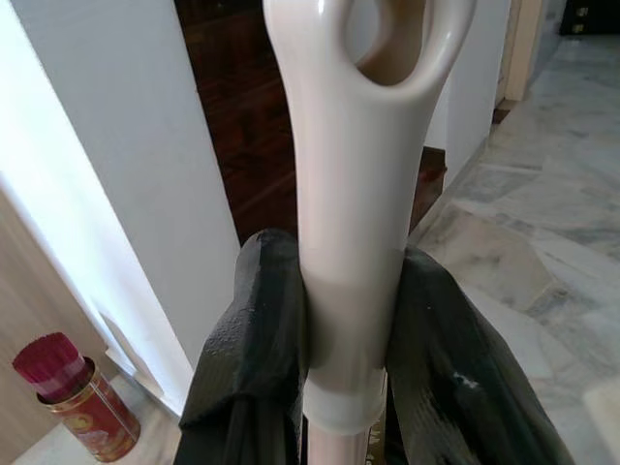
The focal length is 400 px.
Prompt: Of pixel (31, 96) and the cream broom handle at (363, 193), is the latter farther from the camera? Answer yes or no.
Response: No.

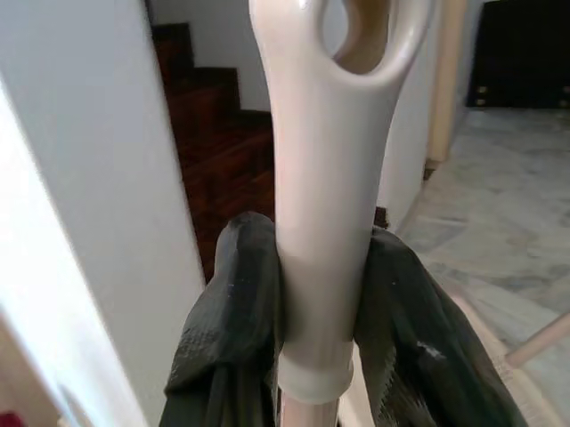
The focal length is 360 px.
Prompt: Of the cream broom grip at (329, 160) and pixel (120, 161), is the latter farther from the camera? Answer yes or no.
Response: Yes.

